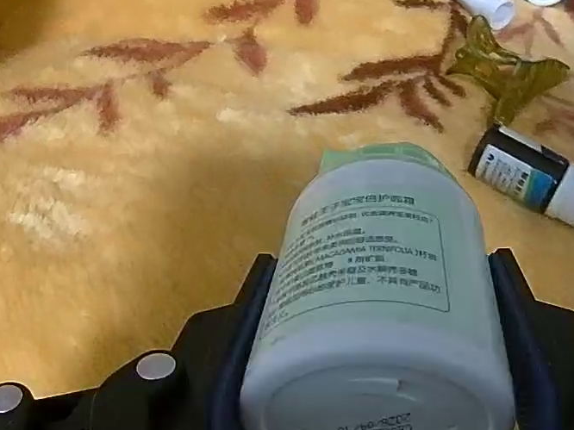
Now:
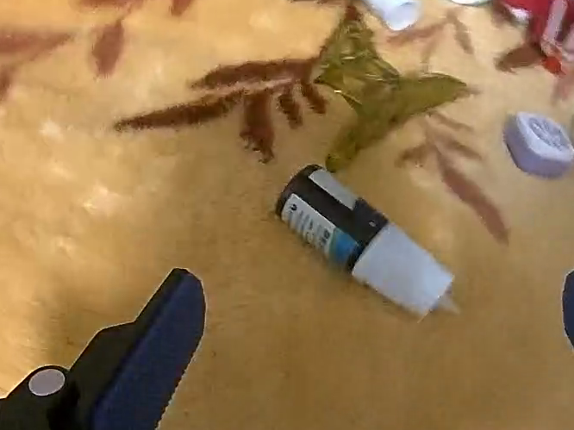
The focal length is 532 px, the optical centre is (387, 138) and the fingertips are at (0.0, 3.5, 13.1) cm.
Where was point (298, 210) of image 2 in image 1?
[495, 160]
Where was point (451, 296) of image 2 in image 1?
out of view
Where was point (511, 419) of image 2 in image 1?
out of view
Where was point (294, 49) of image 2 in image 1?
[420, 47]
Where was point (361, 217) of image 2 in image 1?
[551, 159]
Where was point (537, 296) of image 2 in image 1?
out of view
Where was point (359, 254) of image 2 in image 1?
[553, 191]
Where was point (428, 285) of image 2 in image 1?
out of view
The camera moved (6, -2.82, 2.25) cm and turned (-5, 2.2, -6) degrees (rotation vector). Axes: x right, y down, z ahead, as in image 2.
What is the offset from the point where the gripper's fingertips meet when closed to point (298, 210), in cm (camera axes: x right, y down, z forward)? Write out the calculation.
In image 1: (495, 160)
Lens distortion: small
Without the rotation = (495, 160) rotated by (5, -2.2, 6) degrees = (473, 124)
Shift in x = 473 - 298 = 175 px
Pixels from centre = 473 - 387 = 86 px
Depth = (focal length * move right - pixels from centre * move ahead) / shift = (532 * 6 - 86 * 2.25) / 175 = (3192 - 193.5) / 175 = 2998.5 / 175 = 17.1 cm
Right of the camera = (x - centre x) * depth / focal length = (298 - 387) * 17.1 / 532 = -2.9 cm
Down from the camera = (y - centre y) * depth / focal length = (210 - 138) * 17.1 / 532 = 2.3 cm
Offset = (right, down, depth) - fingertips = (-2.9, 2.3, 17.1) - (0.0, 3.5, 13.1) = (-2.9, -1.2, 4.0) cm
Between the fingers? no
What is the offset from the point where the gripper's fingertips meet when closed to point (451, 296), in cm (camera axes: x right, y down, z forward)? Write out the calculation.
In image 1: out of view, so can't triangulate
Depth: about 17.3 cm
Right of the camera: about 2.2 cm
Down from the camera: about 5.3 cm
Offset = (right, down, depth) - fingertips = (2.2, 5.3, 17.3) - (0.0, 3.5, 13.1) = (2.2, 1.8, 4.2) cm
Between the fingers? no
